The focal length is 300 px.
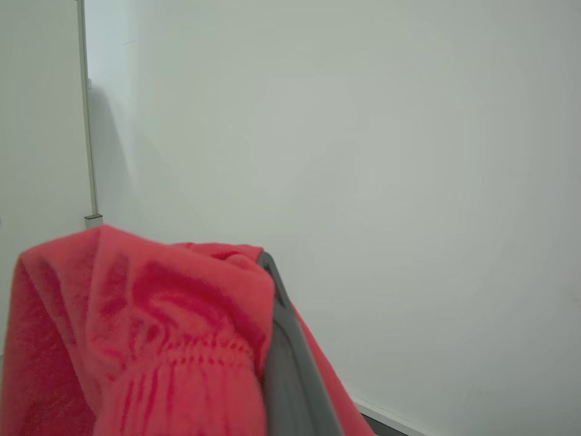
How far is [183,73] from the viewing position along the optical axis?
2.117 ft

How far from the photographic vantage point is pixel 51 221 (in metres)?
0.531

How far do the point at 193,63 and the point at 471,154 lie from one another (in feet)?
1.846

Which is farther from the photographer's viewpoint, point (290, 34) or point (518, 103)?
point (290, 34)

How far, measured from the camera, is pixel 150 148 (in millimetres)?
700

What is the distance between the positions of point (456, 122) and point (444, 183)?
9.8cm

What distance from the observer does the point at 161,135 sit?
68.4 centimetres

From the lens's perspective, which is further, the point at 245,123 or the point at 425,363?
the point at 245,123

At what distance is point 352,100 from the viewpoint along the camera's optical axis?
0.578 metres

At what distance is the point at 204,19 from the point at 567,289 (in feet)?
2.672

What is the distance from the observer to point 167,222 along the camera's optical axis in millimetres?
717

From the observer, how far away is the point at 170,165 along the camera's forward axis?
68.7 cm

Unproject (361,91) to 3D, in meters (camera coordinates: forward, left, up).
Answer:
(0.568, -0.124, 0.229)

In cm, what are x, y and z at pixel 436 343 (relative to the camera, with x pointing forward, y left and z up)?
(56.1, -27.1, -23.4)

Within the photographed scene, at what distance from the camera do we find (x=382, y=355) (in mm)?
589

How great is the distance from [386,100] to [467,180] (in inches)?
7.53

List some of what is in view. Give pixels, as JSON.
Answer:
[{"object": "clothing", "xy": [143, 327]}]
